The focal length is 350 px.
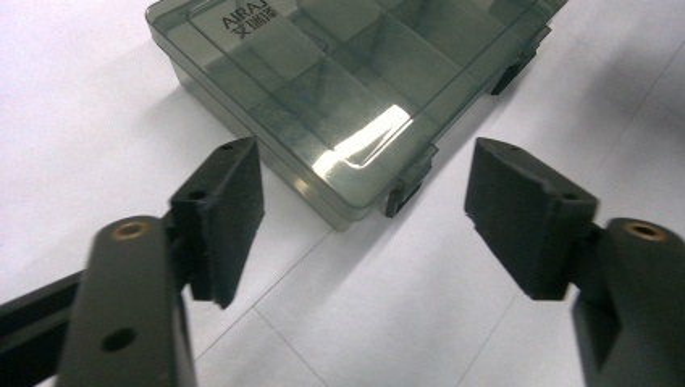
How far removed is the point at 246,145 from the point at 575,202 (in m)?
0.085

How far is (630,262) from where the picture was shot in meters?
0.064

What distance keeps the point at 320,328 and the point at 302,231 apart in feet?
0.154

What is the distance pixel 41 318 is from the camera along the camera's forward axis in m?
0.064

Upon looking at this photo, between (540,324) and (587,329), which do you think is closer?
(587,329)

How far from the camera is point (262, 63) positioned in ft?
0.533

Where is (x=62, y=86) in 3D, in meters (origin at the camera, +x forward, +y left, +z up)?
(0.186, 0.150, 0.058)

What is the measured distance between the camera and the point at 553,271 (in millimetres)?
82

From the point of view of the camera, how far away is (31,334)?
0.061 m

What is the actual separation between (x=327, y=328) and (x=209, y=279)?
95mm

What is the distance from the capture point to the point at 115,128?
0.182 m

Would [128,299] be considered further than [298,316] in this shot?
No

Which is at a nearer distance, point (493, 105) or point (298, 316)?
point (298, 316)

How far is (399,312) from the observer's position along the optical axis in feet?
0.556

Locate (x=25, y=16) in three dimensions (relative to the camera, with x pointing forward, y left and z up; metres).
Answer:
(0.198, 0.180, 0.101)

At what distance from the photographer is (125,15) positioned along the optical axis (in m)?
0.210

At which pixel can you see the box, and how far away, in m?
(340, 89), 0.165 m

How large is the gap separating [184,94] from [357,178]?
119 millimetres
